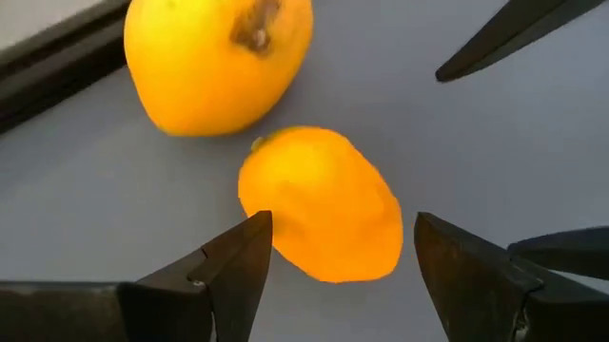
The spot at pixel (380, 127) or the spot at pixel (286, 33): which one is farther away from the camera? spot at pixel (380, 127)
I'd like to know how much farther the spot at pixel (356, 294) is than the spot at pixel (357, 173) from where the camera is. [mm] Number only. 42
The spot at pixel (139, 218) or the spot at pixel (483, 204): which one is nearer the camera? spot at pixel (139, 218)
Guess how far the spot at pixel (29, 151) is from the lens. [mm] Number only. 140
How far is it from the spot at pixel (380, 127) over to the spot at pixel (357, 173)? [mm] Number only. 71
